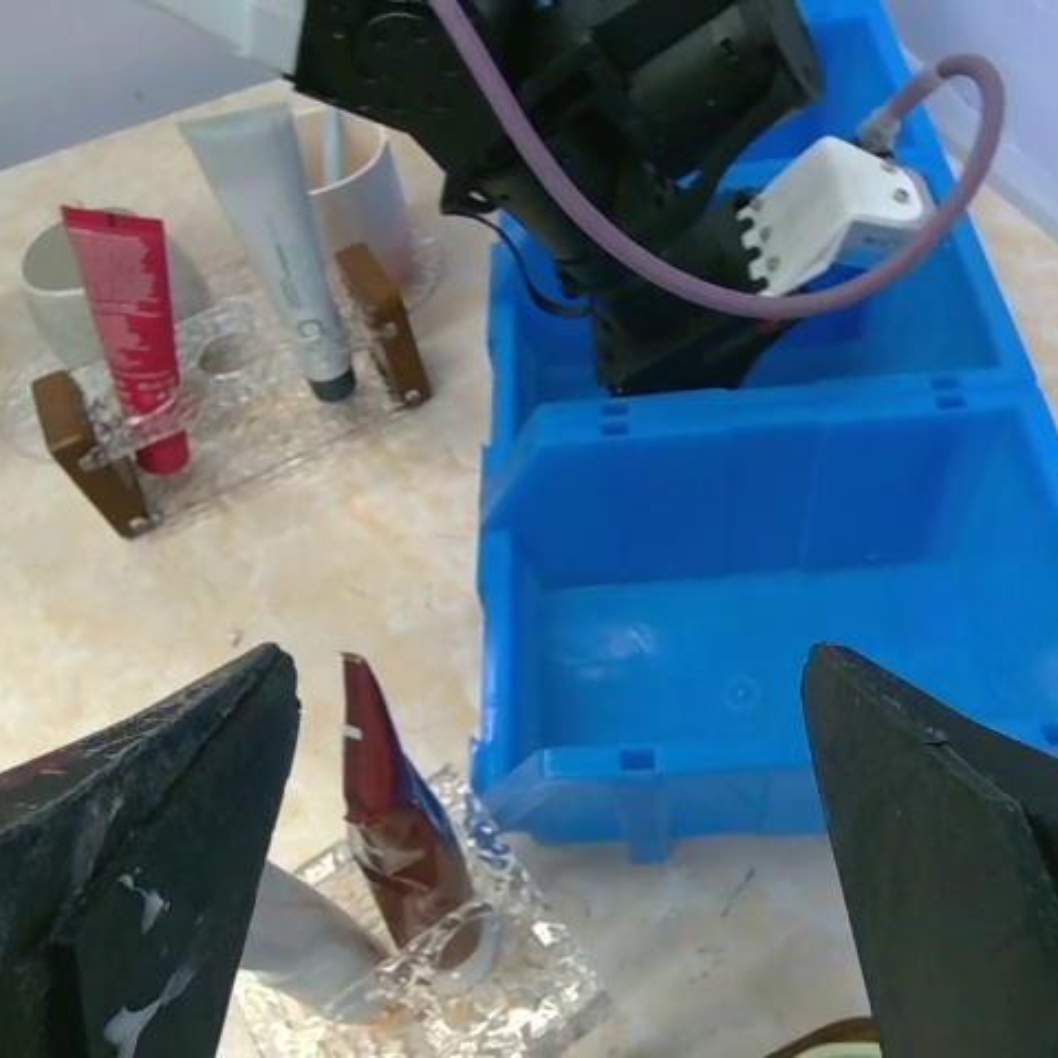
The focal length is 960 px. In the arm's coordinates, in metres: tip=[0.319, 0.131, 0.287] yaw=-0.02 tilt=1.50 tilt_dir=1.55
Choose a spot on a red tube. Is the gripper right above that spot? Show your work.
Red tube: pixel (115, 241)
Where the gripper would land: (611, 1000)
Error right in the picture ~ -0.215 m
Error up in the picture ~ 0.292 m
Picture right, in the arm's axes = (cos(yaw), sin(yaw)) = (cos(-0.02), sin(-0.02)) = (1.000, -0.020)
Picture up, in the arm's axes = (-sin(yaw), cos(yaw)) = (0.020, 1.000)
Move = error right * picture right + error up * picture up = -0.215 * (1.000, -0.020) + 0.292 * (0.020, 1.000) = (-0.209, 0.296) m
Goal = tip + move = (0.319, 0.131) + (-0.209, 0.296) = (0.110, 0.427) m
Length of the move = sqrt((-0.209)**2 + 0.296**2) = 0.362 m
Lined up (within 0.02 m)? 0.362 >= 0.02, so no
